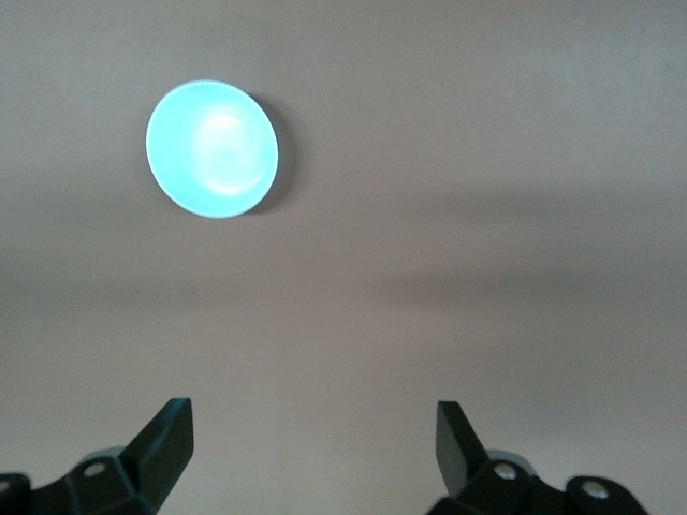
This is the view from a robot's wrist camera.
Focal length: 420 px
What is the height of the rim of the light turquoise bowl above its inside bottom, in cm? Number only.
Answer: 3
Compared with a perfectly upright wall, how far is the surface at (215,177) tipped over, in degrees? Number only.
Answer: 85
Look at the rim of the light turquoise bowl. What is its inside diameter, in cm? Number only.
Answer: 11
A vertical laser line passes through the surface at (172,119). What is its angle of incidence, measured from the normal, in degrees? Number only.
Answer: 44
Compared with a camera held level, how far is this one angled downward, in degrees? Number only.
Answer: 73
